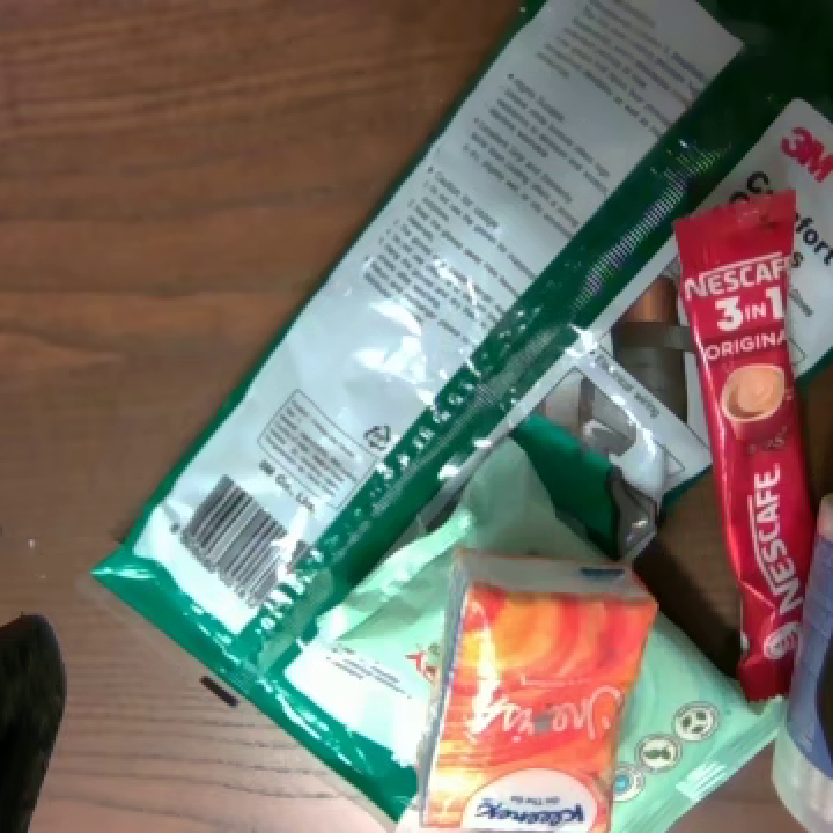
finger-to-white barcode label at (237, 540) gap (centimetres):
16.5
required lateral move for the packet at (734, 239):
right
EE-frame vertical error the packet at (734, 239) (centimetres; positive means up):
3.2
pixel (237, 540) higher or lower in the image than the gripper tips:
higher
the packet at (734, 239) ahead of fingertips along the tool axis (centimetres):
12.2
